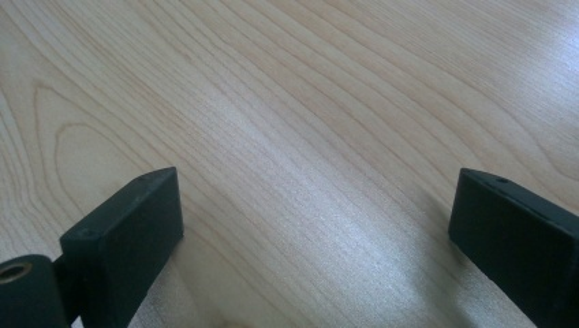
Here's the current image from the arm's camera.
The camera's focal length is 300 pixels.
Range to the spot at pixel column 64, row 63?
13.4 centimeters, roughly.
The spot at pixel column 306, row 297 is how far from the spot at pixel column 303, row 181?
About 3.8 centimeters apart.
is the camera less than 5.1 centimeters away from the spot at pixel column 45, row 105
no
